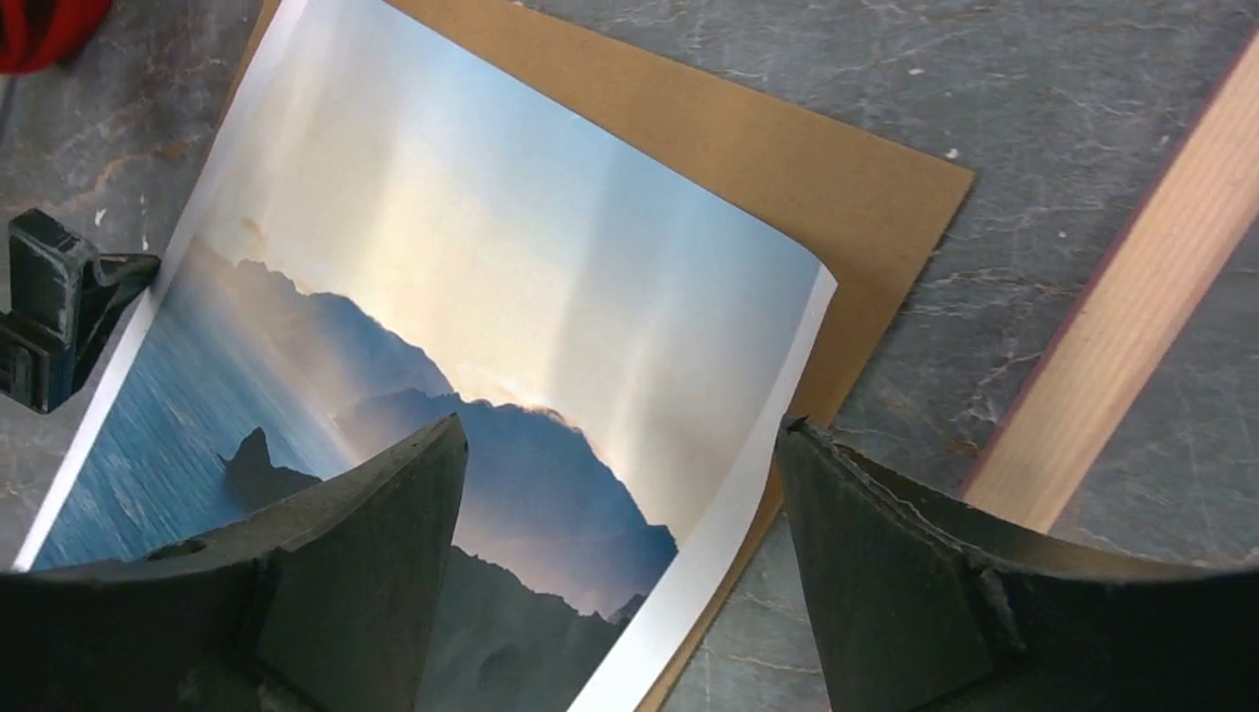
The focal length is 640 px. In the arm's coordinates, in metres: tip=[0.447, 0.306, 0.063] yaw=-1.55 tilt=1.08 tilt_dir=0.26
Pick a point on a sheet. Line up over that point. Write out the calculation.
Sheet: at (443, 258)
Going straight down, the gripper lands at: (686, 434)
Error right in the image ≈ -0.093 m
Error up in the image ≈ 0.065 m
Image right, in the arm's axes = (cos(yaw), sin(yaw)) = (cos(-1.55), sin(-1.55)) = (0.021, -1.000)
Image up, in the arm's axes = (-sin(yaw), cos(yaw)) = (1.000, 0.021)
Move = error right · image right + error up · image up = -0.093 · (0.021, -1.000) + 0.065 · (1.000, 0.021) = (0.063, 0.094) m
New position = tip + move = (0.447, 0.306) + (0.063, 0.094) = (0.510, 0.400) m
Length of the move = √(0.063² + 0.094²) = 0.113 m
Lined up before moving (within 0.02 m)? 0.113 ≥ 0.02, so no
